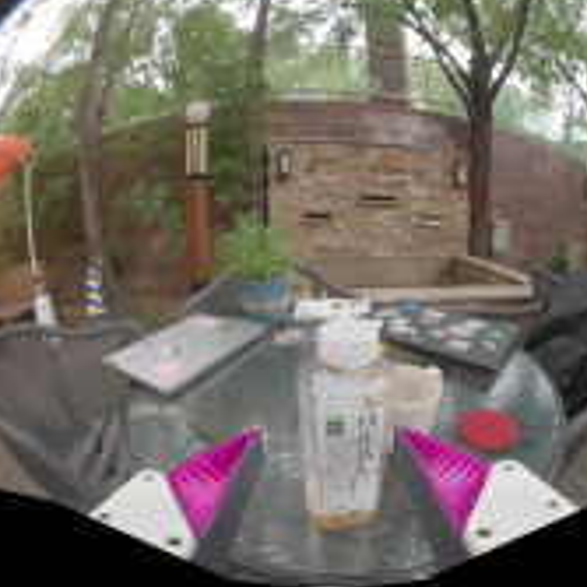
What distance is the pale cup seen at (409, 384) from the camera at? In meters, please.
It's about 0.34 m away.
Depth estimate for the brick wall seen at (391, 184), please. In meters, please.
Its depth is about 3.33 m.
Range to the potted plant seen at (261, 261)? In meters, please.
Roughly 0.71 m from the viewpoint.
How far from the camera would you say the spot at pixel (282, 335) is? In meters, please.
It's roughly 0.68 m from the lens.
